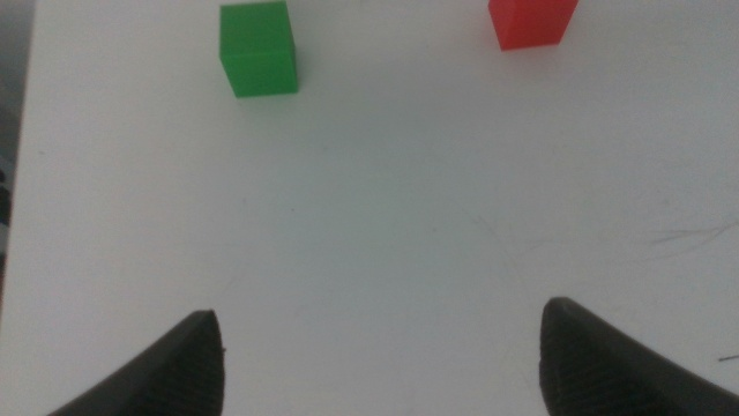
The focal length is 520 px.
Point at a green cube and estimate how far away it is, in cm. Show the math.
Pixel: (259, 46)
Edges: (219, 52), (293, 46)
Size in pixels = √((293 − 219)² + (52 − 46)²) = 74 px
Physical size ≈ 5.4 cm
Distance = focal length × physical size ÷ size in pixels = 520 × 5.4 ÷ 74 = 37.9 cm
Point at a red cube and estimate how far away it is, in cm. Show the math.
Pixel: (531, 21)
Edges: (493, 25), (567, 25)
Size in pixels = 567 − 493 = 74 px
Physical size ≈ 5.9 cm
Distance = focal length × physical size ÷ size in pixels = 520 × 5.9 ÷ 74 = 41.5 cm
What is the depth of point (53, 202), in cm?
40.0
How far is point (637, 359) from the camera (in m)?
0.087
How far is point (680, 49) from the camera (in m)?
0.434
